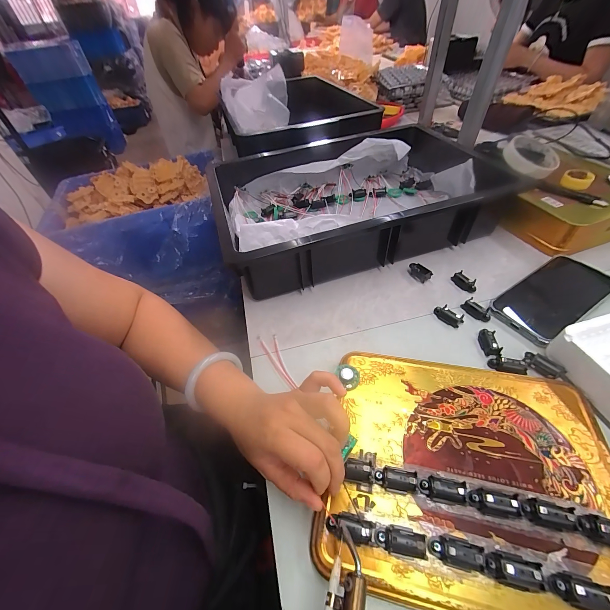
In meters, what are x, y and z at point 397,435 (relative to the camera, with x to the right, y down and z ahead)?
(0.087, 0.122, 0.262)

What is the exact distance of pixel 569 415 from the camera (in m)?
0.261

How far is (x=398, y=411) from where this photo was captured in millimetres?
276

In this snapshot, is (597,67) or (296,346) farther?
(597,67)

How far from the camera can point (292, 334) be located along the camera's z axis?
0.366 meters

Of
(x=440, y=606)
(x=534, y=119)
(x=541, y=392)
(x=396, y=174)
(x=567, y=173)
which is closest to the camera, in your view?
(x=440, y=606)

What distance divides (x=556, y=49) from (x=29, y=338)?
1.549 meters

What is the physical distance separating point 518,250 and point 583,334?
19.4 cm

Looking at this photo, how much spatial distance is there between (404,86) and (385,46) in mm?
1276

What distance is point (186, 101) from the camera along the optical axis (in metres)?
1.067

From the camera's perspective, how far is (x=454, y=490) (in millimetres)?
219

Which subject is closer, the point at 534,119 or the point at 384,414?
the point at 384,414

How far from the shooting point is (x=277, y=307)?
0.401 m

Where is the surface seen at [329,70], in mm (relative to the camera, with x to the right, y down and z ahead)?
(91, -843, 1005)

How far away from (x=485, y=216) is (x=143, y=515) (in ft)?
1.884

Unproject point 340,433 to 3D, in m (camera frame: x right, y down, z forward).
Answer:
(0.028, 0.100, 0.217)

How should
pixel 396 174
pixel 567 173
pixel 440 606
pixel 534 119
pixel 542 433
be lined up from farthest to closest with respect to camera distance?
1. pixel 534 119
2. pixel 396 174
3. pixel 567 173
4. pixel 542 433
5. pixel 440 606

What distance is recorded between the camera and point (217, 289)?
3.285 feet

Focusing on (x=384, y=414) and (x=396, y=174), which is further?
(x=396, y=174)

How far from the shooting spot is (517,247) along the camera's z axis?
1.421 ft

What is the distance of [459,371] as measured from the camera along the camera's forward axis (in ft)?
0.979

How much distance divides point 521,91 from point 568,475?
1.154m

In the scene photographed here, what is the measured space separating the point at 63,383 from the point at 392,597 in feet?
0.850
